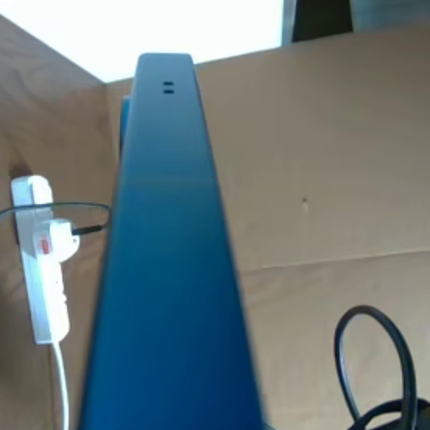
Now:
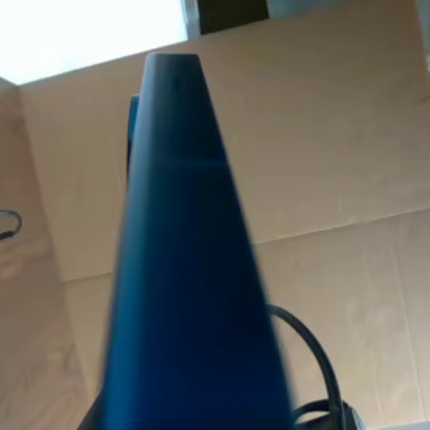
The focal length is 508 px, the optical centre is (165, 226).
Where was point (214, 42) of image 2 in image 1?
[304, 50]
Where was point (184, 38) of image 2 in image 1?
[278, 44]
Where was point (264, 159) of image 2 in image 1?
[351, 174]
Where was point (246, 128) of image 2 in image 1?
[335, 140]
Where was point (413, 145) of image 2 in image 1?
out of view
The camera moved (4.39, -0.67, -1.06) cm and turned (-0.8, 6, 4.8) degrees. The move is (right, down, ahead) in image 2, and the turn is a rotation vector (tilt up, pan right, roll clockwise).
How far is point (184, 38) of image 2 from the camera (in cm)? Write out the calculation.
Same point in image 1: (278, 44)
Lens distortion: small
Corrected for the turn = (278, 44) rotated by (0.8, -6, -4.8) degrees = (208, 32)
Disparity in x = 208 − 184 = 24 px
Pixels from centre = 208 − 165 = 43 px
Depth = (focal length × move right − pixels from centre × move ahead) ÷ disparity = (508 × 4.39 − 43 × (-1.06)) ÷ 24 = (2230.12 − (-45.58)) ÷ 24 = 2275.7 ÷ 24 = 94.8 cm
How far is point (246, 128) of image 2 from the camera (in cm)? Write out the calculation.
Same point in image 1: (335, 140)
Lens distortion: small
Corrected for the turn = (335, 140) rotated by (0.8, -6, -4.8) degrees = (270, 124)
Disparity in x = 270 − 246 = 24 px
Pixels from centre = 270 − 165 = 105 px
Depth = (focal length × move right − pixels from centre × move ahead) ÷ disparity = (508 × 4.39 − 105 × (-1.06)) ÷ 24 = (2230.12 − (-111.3)) ÷ 24 = 2341.42 ÷ 24 = 97.6 cm
